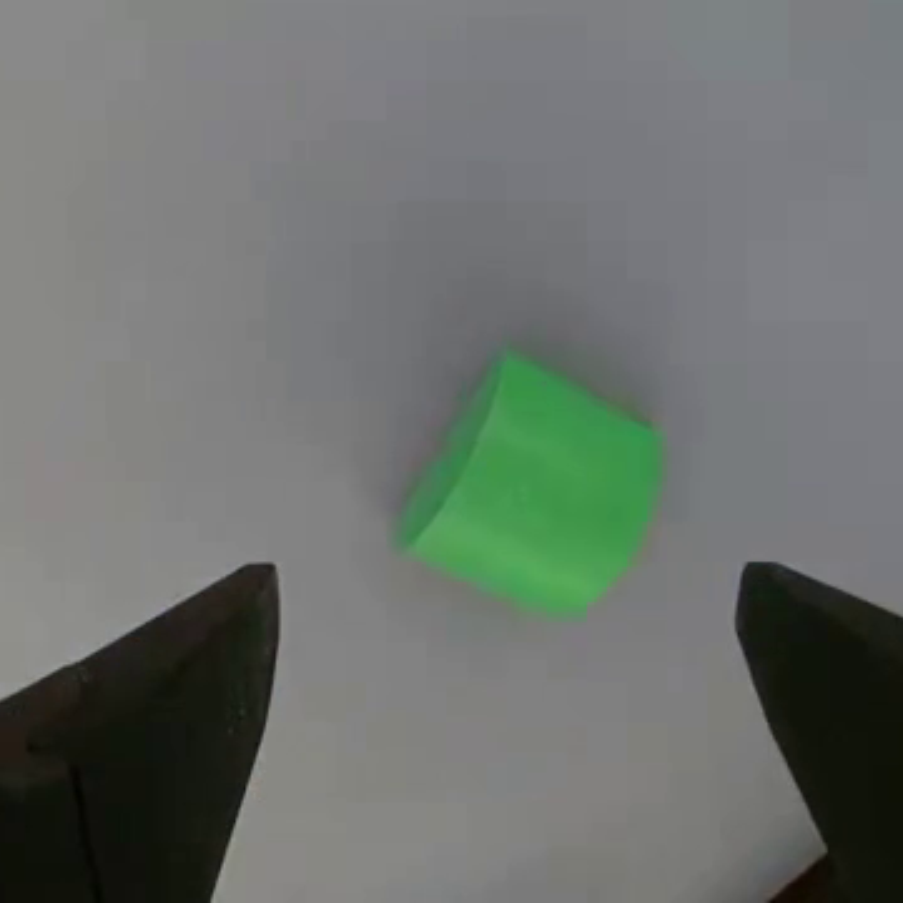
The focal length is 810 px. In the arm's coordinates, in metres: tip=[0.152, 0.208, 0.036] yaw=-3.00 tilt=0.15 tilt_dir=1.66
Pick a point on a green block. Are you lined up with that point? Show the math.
Green block: at (533, 485)
Going straight down, the gripper lands at: (498, 513)
Offset right in the image: about 0.005 m
Offset up in the image: about 0.002 m
Image right, in the arm's axes = (cos(yaw), sin(yaw)) = (cos(-3.00), sin(-3.00)) = (-0.990, -0.141)
Image up, in the arm's axes = (-sin(yaw), cos(yaw)) = (0.141, -0.990)
Move = offset right * image right + offset up * image up = 0.005 * (-0.990, -0.141) + 0.002 * (0.141, -0.990) = (-0.005, -0.003) m
Target = tip + move = (0.152, 0.208) + (-0.005, -0.003) = (0.147, 0.205) m
Length of the move = sqrt((-0.005)^2 + (-0.003)^2) = 0.006 m
Lined up (within 0.02 m)? 0.006 < 0.02, so yes
